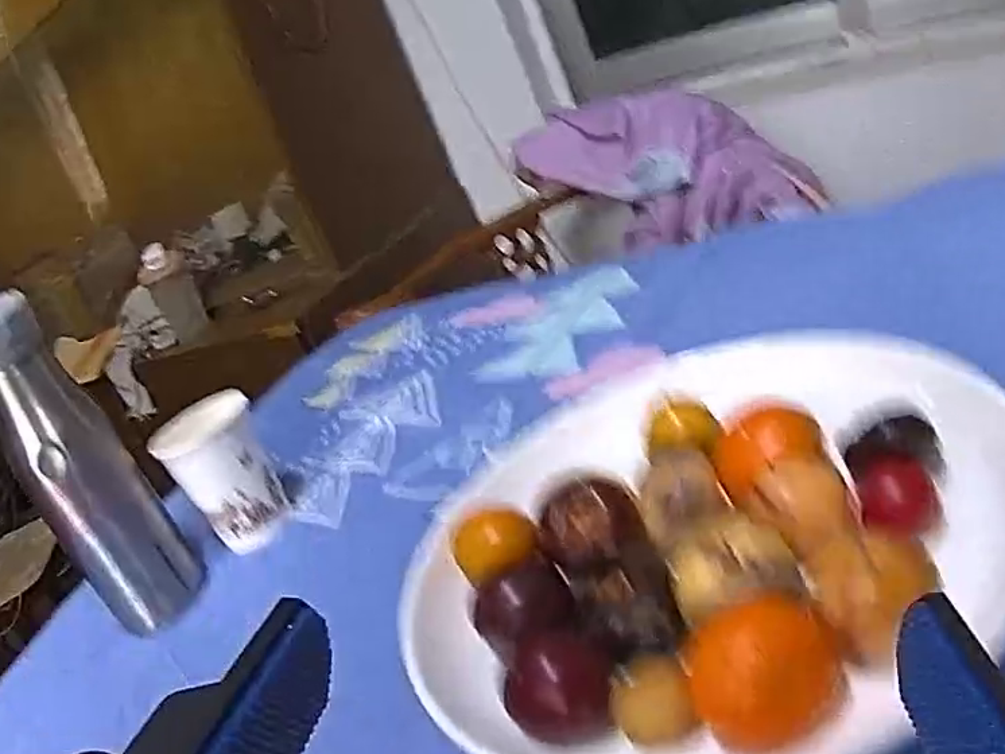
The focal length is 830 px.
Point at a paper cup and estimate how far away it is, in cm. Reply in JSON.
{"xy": [210, 454], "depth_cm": 46.0}
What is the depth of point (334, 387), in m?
0.674
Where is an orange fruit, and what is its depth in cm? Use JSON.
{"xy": [764, 673], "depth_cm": 23.0}
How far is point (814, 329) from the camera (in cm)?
47.9
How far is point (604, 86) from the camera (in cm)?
157.7
